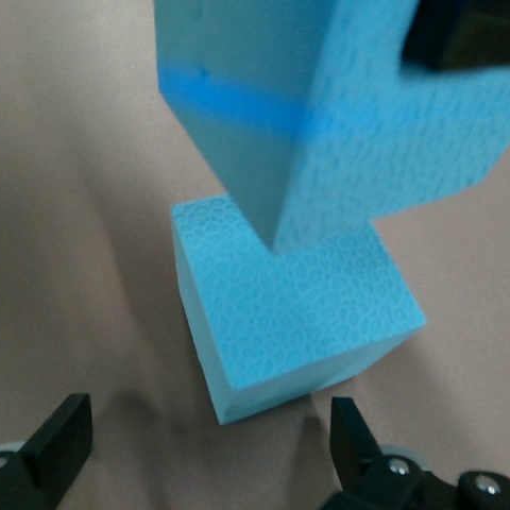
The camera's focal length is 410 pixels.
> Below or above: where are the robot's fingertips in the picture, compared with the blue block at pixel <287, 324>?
below
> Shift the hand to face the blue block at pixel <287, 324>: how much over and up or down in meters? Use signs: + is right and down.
[0.023, -0.047]
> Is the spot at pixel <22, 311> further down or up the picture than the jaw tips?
up
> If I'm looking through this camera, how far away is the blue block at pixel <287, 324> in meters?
0.112
